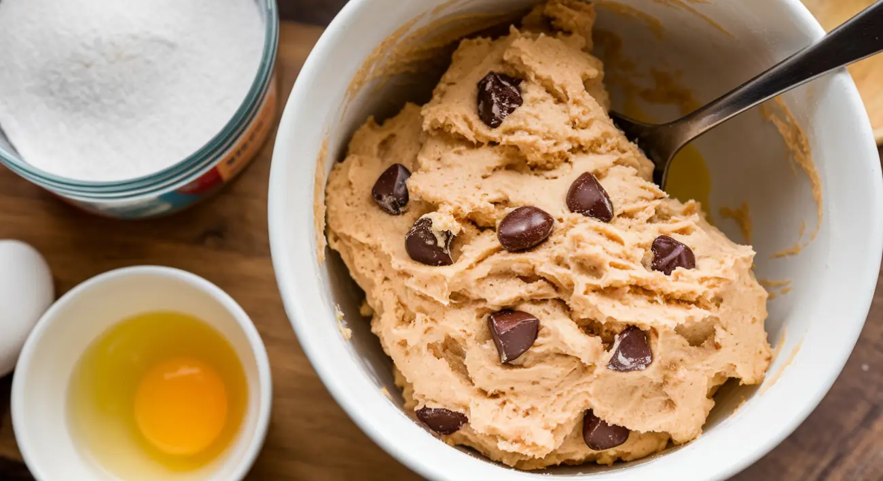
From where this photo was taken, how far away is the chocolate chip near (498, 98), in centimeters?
37.0 centimeters
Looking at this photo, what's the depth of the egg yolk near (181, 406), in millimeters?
433 millimeters
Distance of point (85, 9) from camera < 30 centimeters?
no
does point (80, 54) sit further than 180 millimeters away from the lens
yes
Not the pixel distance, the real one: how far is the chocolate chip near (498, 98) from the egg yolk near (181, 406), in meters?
0.168 meters
